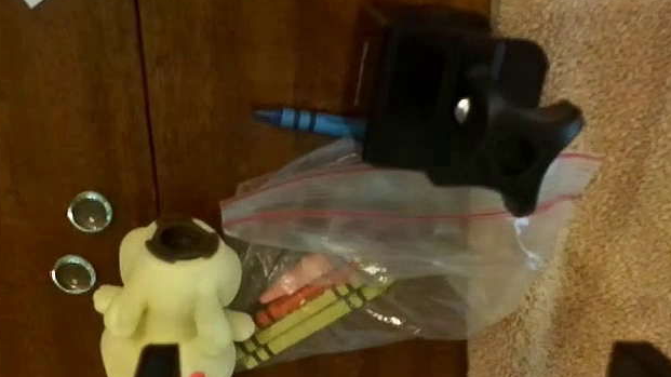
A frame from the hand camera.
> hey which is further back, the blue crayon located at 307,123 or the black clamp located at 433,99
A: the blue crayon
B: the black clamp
A
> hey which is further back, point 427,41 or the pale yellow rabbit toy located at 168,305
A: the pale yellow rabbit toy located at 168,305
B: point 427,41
A
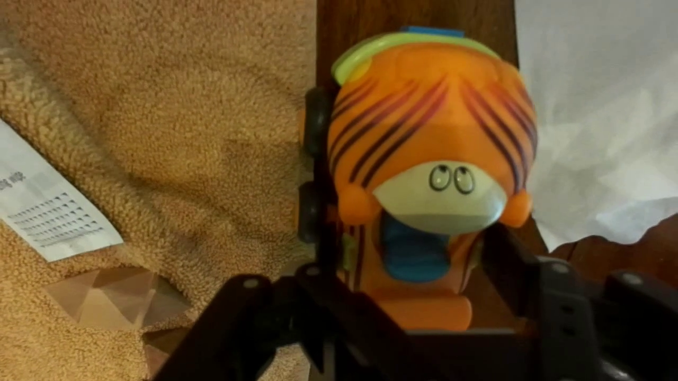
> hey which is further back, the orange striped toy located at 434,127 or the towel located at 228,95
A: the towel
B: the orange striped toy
A
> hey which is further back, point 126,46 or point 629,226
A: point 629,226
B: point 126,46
A
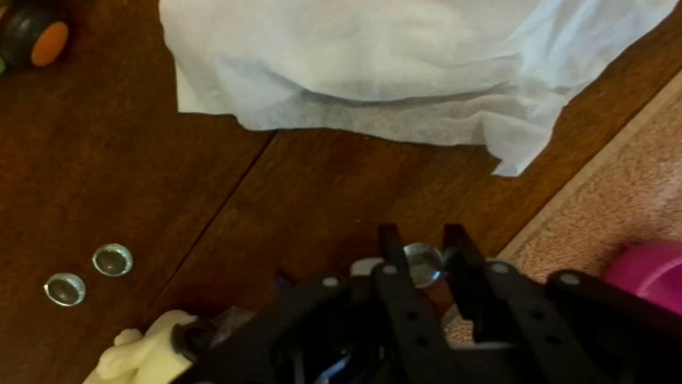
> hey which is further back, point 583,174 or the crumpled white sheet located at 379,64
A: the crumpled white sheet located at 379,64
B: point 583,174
B
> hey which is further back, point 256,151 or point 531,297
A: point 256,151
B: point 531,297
A
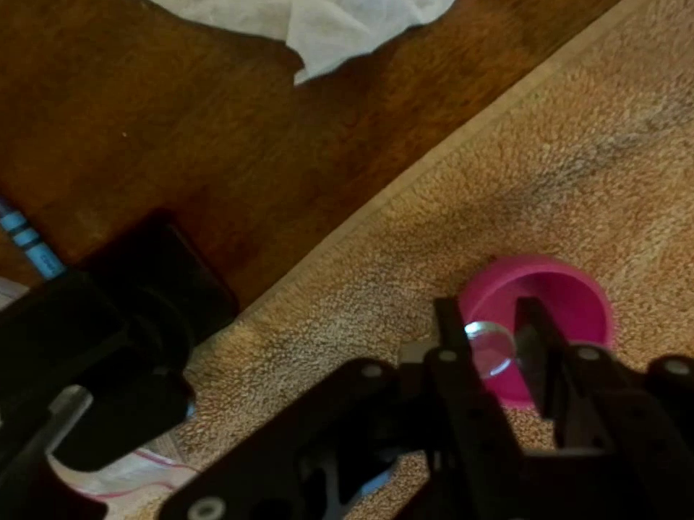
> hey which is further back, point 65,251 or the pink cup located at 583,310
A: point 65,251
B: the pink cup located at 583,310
A
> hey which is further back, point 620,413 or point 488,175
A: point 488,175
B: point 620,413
A
